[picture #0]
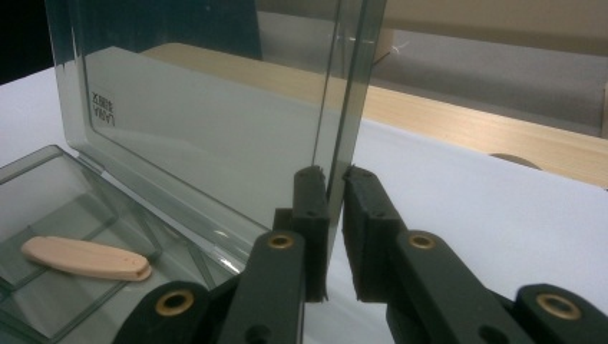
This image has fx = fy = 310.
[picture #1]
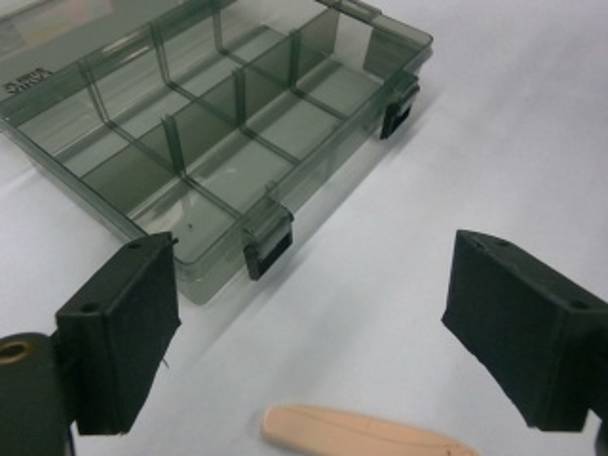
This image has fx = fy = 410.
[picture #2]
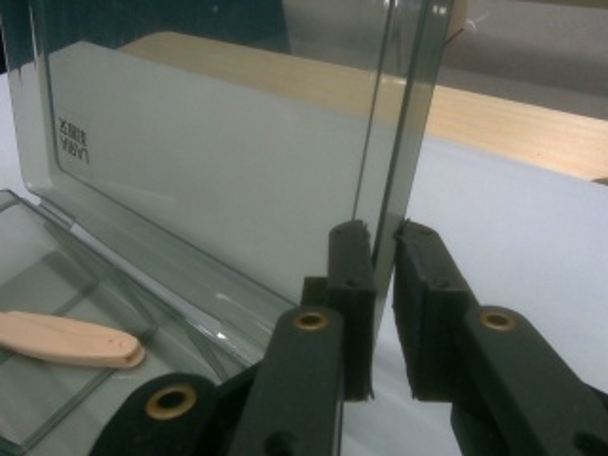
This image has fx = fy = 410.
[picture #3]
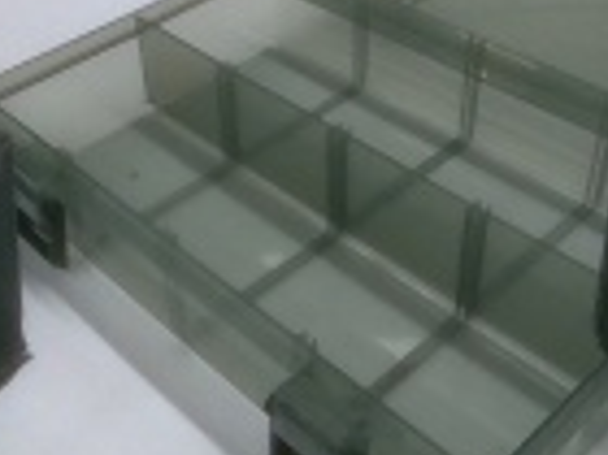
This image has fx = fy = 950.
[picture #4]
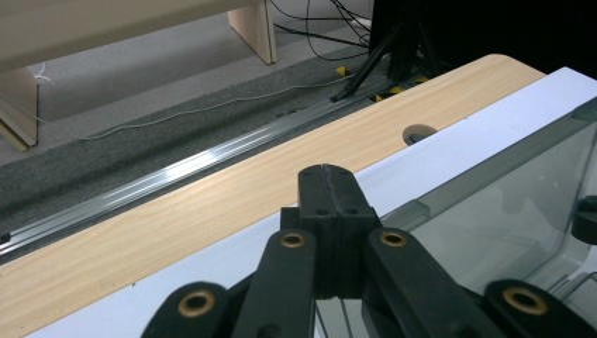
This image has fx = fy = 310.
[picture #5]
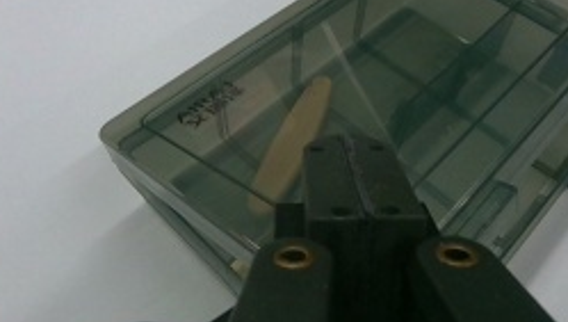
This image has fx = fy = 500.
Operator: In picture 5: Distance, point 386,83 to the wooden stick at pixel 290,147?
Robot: 7.0 centimeters
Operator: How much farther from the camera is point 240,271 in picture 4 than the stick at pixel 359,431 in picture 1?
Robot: 10.3 centimeters
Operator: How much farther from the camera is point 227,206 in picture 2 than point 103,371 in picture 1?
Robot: 10.4 centimeters
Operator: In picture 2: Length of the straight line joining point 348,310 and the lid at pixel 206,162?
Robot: 10.8 centimeters
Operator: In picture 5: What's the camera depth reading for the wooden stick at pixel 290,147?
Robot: 22.7 centimeters
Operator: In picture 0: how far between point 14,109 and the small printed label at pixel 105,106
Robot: 23.3 centimeters
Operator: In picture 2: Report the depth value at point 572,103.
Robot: 128.6 centimeters
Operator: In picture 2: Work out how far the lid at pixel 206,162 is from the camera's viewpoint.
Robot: 16.4 centimeters
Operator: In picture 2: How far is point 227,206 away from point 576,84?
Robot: 162.4 centimeters
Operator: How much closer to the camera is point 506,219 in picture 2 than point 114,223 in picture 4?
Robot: 12.8 centimeters
